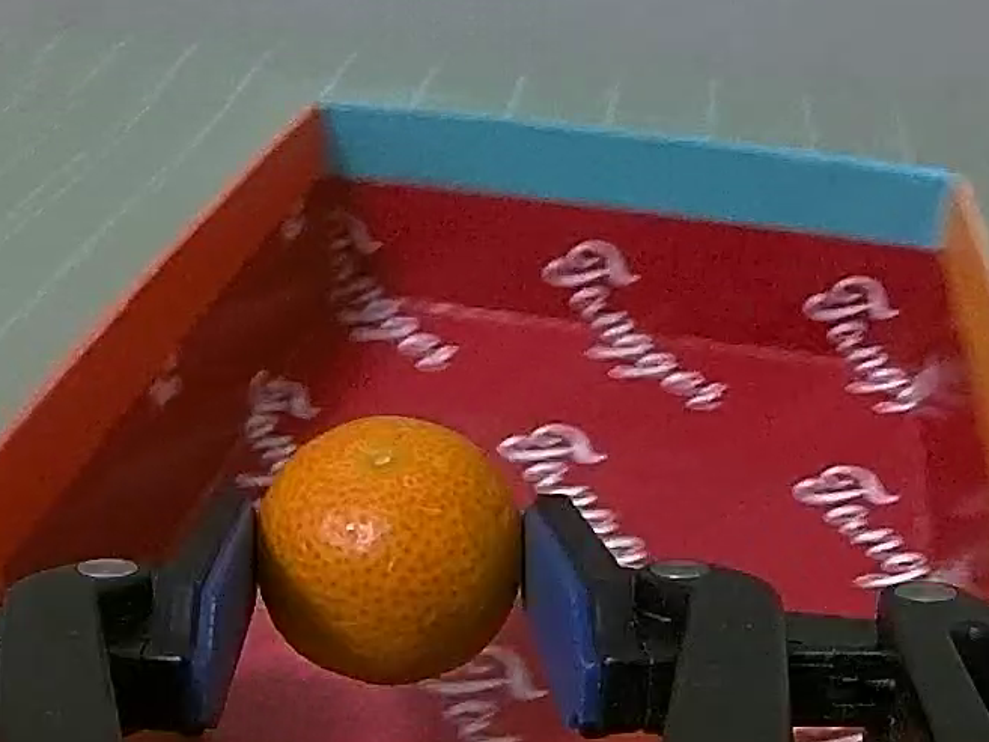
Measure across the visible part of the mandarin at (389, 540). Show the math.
True span ≈ 3.4 cm
Edge pixels: (368, 417), (415, 684)
Span in the image = √((415 − 368)² + (684 − 417)²) = 271 px
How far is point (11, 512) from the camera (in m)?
0.17
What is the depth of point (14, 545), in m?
0.17
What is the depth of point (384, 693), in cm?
19.0
